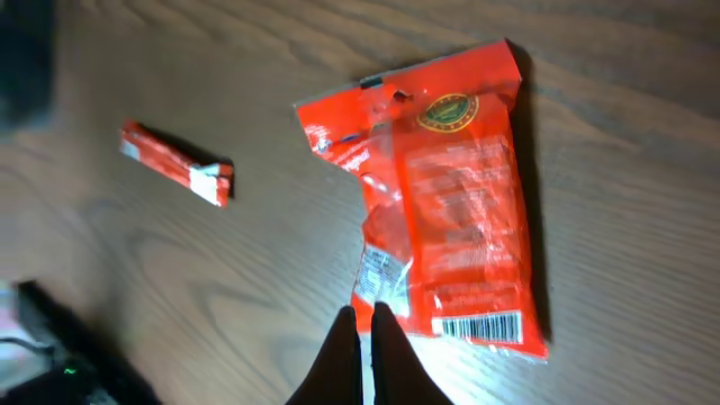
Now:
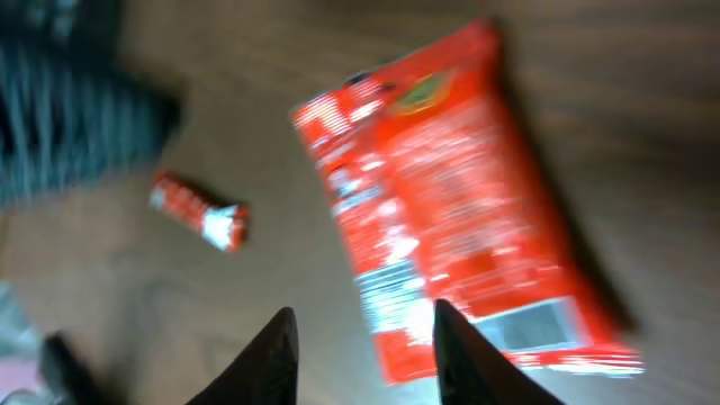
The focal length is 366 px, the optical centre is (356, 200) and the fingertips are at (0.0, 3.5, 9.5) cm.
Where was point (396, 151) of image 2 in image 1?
[412, 166]
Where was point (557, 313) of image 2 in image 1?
[508, 321]
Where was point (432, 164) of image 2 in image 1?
[445, 187]
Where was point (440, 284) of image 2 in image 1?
[428, 286]
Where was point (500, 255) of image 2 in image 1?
[481, 274]
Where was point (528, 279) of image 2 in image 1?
[495, 295]
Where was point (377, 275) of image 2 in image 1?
[378, 264]
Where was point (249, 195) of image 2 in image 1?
[231, 152]
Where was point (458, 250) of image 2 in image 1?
[451, 263]
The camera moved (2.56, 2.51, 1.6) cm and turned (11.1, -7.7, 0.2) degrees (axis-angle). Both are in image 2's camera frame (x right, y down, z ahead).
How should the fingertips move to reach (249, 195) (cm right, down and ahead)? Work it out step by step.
In image 1: (231, 152)
Lens distortion: small
With the camera's turn undone = (231, 152) rotated by (-11.1, 7.7, -0.2) degrees = (285, 224)
Shift in x = 285 − 249 = 36 px
Pixels from centre = 285 − 356 = -71 px
Depth = (focal length × move right − pixels from centre × move ahead) / shift = (366 × 2.56 − (-71) × 1.6) / 36 = (936.96 − (-113.6)) / 36 = 1050.56 / 36 = 29.2 cm
Right of the camera = (x − centre x) × depth / focal length = (249 − 356) × 29.2 / 366 = -8.5 cm
Down from the camera = (y − centre y) × depth / focal length = (195 − 200) × 29.2 / 366 = -0.4 cm
Offset = (right, down, depth) − fingertips = (-8.5, -0.4, 29.2) − (0.0, 3.5, 9.5) = (-8.5, -3.9, 19.7) cm
Between the fingers? no
